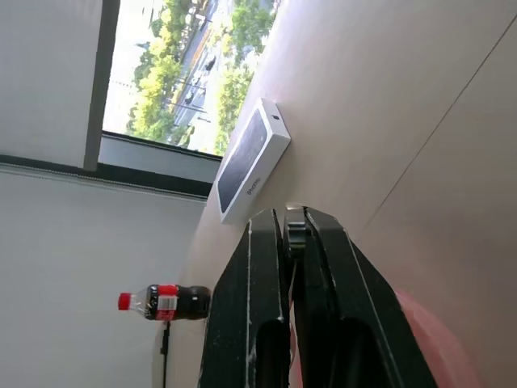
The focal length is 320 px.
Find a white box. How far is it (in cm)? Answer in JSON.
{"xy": [262, 141], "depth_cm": 40.7}
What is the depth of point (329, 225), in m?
0.078
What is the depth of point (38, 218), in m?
0.858
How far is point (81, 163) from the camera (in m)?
0.802
